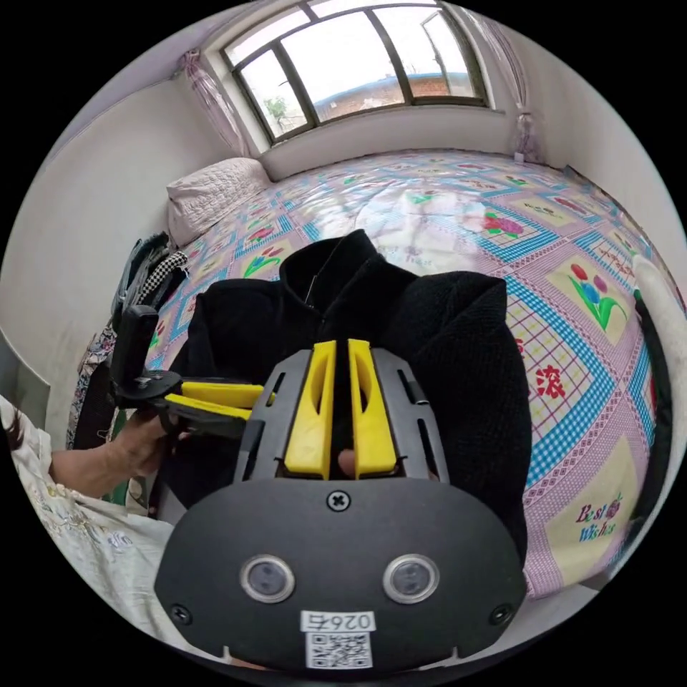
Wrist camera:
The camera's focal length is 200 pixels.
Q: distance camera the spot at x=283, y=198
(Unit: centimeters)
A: 88.5 centimeters
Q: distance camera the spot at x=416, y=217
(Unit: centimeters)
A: 39.4 centimeters
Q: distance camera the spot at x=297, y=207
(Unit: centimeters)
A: 68.5 centimeters
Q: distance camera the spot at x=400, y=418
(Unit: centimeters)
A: 7.4 centimeters
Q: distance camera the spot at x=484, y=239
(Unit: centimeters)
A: 29.4 centimeters
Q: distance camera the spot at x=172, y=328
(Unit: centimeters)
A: 47.3 centimeters
